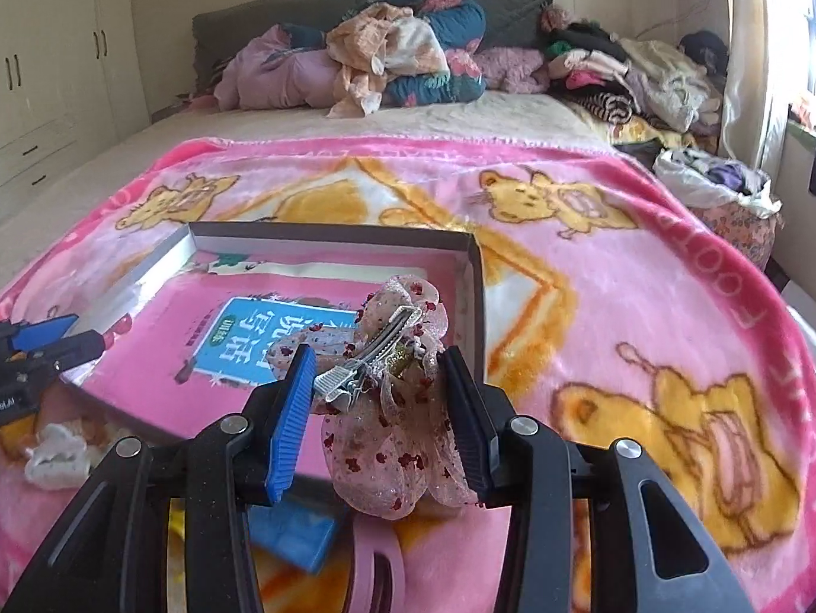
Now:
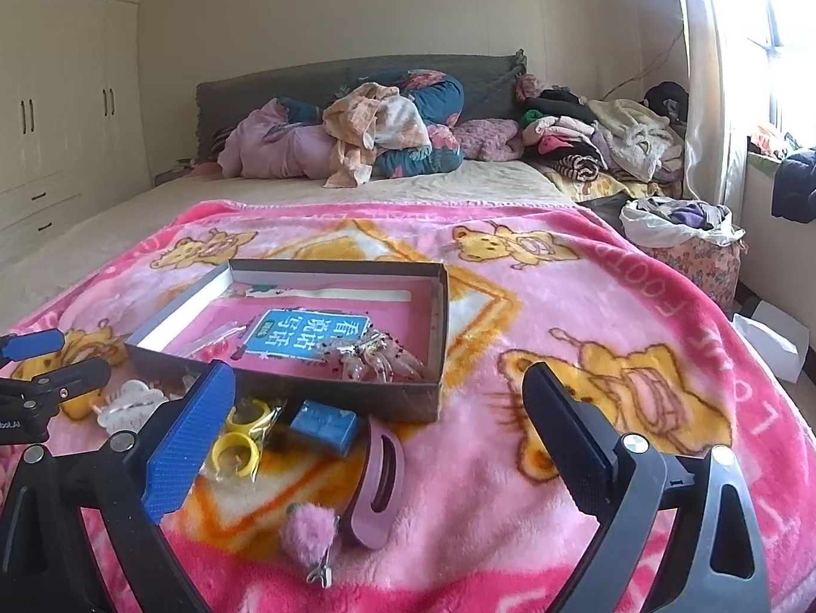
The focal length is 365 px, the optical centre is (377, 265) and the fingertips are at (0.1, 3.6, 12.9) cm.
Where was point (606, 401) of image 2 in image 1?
[687, 479]
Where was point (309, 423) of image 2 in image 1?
[263, 528]
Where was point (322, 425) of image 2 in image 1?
[281, 533]
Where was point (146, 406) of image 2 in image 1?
[68, 461]
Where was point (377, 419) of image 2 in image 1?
[368, 523]
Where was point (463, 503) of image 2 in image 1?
out of view
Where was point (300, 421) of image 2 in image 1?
[251, 522]
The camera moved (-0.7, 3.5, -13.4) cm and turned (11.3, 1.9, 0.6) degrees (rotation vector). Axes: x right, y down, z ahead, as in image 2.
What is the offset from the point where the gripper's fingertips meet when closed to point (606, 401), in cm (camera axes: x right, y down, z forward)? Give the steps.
Match in image 1: (687, 479)
Lens distortion: too large to triangulate
Depth ≈ 23.6 cm
Right of the camera ≈ 18.4 cm
Down from the camera ≈ 10.9 cm
Offset = (right, down, depth) - fingertips = (18.4, 10.9, 23.6) - (0.1, 3.6, 12.9) = (18.3, 7.3, 10.7) cm
Would closing now pinch that exact spot? no
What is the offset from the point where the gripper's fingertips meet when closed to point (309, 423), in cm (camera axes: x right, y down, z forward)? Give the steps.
Match in image 1: (263, 528)
Lens distortion: too large to triangulate
Depth ≈ 23.6 cm
Right of the camera ≈ -4.8 cm
Down from the camera ≈ 11.1 cm
Offset = (right, down, depth) - fingertips = (-4.8, 11.1, 23.6) - (0.1, 3.6, 12.9) = (-4.9, 7.5, 10.7) cm
Would closing now pinch that exact spot? no
